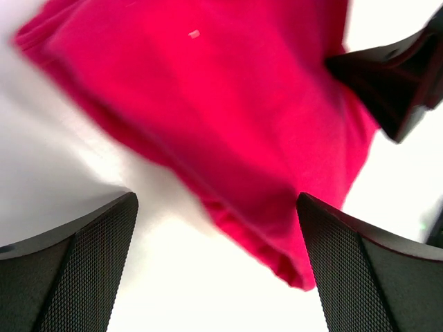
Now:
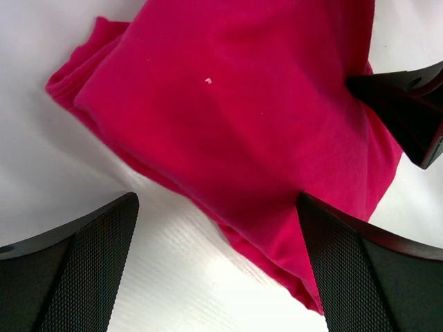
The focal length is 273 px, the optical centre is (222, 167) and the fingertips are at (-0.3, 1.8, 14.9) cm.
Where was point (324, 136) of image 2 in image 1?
[305, 109]
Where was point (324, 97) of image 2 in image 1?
[305, 71]
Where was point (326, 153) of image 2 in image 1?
[308, 126]
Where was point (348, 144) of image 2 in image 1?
[327, 120]
